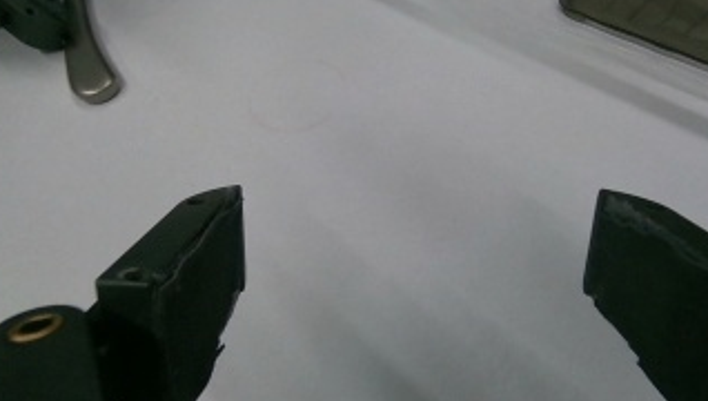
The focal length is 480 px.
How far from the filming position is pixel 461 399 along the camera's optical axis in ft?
0.400

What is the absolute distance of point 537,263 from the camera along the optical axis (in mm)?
138

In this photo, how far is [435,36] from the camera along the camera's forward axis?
19.7cm

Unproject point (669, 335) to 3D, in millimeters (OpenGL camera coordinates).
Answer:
(49, -21, -75)

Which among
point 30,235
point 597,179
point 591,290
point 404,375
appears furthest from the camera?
point 30,235

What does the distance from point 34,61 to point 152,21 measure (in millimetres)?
57

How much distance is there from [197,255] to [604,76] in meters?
0.161

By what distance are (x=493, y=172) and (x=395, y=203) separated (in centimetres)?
3.4

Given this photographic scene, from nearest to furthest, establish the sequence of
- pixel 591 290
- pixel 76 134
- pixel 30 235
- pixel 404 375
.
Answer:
pixel 591 290
pixel 404 375
pixel 30 235
pixel 76 134

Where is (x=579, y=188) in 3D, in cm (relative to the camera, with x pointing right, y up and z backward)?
(7.1, 0.4, -14.9)

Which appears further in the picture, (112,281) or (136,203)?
(136,203)

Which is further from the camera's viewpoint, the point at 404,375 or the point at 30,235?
the point at 30,235

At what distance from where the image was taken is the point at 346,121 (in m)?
0.178

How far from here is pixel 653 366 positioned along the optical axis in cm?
7.9

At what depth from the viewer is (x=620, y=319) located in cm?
8.7

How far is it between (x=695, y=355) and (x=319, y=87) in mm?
151

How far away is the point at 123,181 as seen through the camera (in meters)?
0.178

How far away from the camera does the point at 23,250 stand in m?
0.167

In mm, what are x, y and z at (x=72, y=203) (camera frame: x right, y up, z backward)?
(-101, -1, -176)

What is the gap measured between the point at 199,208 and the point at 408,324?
72mm

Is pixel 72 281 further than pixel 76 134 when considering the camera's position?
No

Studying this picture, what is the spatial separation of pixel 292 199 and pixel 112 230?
0.063m

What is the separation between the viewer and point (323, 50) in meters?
0.202
